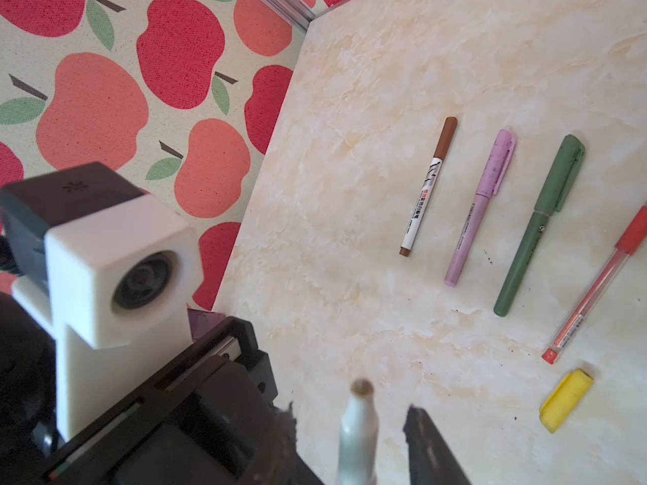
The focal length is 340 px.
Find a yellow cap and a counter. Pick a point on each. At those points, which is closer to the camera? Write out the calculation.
Yellow cap: at (566, 399), depth: about 21.8 cm
Counter: at (543, 49), depth: about 30.6 cm
Comparison: 21.8 < 30.6
Closer: yellow cap
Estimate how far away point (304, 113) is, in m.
0.61
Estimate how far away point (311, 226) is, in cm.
49.6
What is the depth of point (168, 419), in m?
0.12
